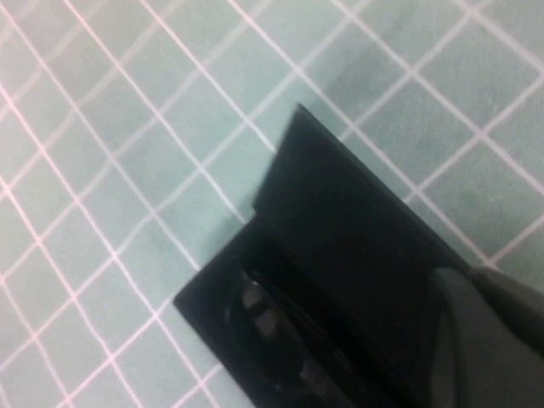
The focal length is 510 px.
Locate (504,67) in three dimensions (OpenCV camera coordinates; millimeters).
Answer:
(116, -69, 251)

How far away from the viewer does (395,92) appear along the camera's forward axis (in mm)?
268

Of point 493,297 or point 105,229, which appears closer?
point 493,297

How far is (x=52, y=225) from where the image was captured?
0.341 metres

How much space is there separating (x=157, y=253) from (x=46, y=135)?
0.124 meters

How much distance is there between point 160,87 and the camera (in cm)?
32.4

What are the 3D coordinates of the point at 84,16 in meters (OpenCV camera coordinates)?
(-0.124, -0.133, 0.355)

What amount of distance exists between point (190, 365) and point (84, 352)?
75mm

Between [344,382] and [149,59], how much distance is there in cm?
22.8

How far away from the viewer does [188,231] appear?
0.302 m

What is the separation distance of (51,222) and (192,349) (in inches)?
5.26

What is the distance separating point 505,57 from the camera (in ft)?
0.824

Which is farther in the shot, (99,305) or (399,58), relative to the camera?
(99,305)

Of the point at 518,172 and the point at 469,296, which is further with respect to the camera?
the point at 518,172

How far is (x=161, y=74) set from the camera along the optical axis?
32.5 centimetres

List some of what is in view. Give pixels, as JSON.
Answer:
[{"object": "case", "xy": [340, 255]}, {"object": "glasses", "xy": [272, 326]}]

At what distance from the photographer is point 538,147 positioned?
240 millimetres

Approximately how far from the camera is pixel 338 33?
285 millimetres
